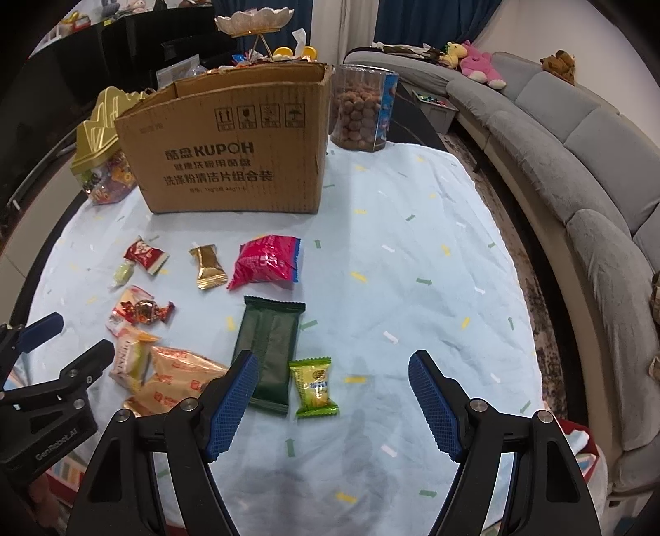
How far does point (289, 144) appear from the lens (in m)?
0.204

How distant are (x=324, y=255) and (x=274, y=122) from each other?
0.138m

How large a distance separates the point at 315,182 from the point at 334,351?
16.4cm

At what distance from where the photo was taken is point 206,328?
7.97 inches

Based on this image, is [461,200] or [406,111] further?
[406,111]

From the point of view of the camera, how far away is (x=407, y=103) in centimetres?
59.4

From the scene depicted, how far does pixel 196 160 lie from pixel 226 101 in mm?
77

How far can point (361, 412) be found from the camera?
17.3 cm

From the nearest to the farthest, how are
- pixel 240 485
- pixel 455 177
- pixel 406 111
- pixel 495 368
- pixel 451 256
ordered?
pixel 240 485
pixel 495 368
pixel 451 256
pixel 455 177
pixel 406 111

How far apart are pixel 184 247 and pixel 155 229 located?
0.228ft

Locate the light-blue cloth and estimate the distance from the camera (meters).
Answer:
[413, 256], 0.257 meters

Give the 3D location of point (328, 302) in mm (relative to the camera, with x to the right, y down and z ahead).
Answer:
(-5, 16, 224)

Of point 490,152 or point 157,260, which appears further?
point 490,152

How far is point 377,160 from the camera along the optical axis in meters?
0.360

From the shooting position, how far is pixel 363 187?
0.318 metres

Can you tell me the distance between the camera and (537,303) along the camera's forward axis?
2.353 ft

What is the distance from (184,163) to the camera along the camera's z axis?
0.213 meters

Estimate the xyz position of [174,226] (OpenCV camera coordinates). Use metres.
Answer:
(-0.199, -0.072, 0.267)
